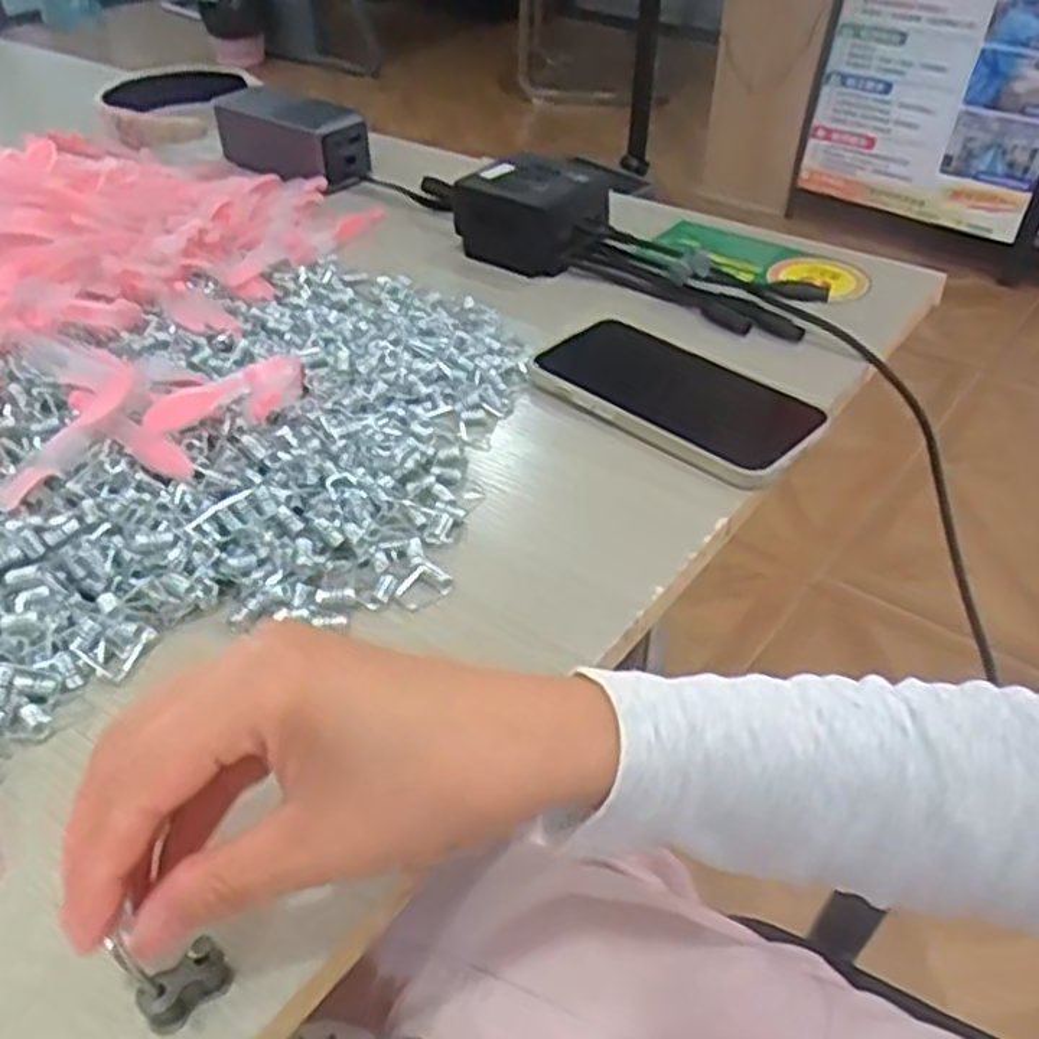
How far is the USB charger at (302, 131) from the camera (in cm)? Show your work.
Edge pixels: (215, 118), (370, 154)
Physical span across the line of sight ≈ 12.7 cm
Apparent span = √((370 − 215)² + (154 − 118)²) = 159 px
Focal length ≈ 940 px
Depth = focal length × physical span ÷ apparent span = 940 × 12.7 ÷ 159 = 75.1 cm
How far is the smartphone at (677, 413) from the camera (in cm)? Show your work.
Edge pixels: (549, 347), (797, 454)
Physical span across the line of sight ≈ 14.1 cm
Apparent span = √((797 − 549)² + (454 − 347)²) = 270 px
Depth = focal length × physical span ÷ apparent span = 940 × 14.1 ÷ 270 = 49.1 cm
